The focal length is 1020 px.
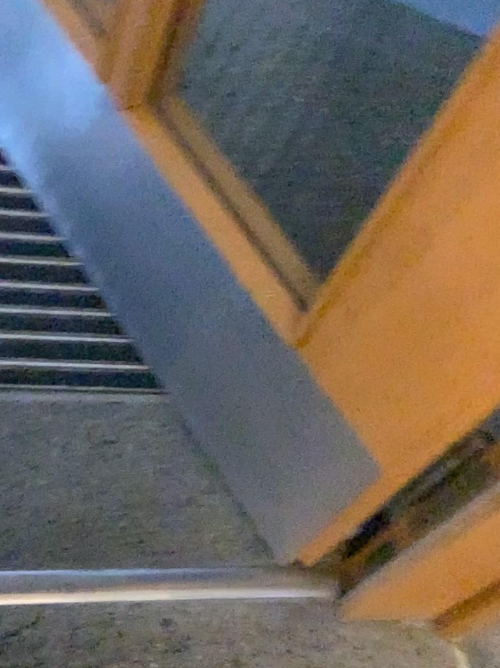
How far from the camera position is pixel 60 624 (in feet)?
3.71

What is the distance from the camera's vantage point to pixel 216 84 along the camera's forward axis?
1.61 meters

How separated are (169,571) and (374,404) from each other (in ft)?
1.31

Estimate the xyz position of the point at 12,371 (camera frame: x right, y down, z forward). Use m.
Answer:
(-0.30, 0.05, 1.25)

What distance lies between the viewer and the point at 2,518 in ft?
3.83

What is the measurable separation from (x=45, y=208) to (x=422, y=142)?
684mm

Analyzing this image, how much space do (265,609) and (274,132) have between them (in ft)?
2.44

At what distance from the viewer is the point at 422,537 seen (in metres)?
1.06

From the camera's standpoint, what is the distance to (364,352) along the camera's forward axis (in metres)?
0.92

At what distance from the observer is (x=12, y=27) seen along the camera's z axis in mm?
1245

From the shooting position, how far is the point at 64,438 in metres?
1.23

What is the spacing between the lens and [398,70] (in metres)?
1.73

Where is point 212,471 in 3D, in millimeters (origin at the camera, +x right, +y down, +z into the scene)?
(-46, 168, 1251)

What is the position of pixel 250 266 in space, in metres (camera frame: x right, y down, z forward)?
(0.00, -0.07, 1.02)

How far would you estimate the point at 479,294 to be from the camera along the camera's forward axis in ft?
2.56
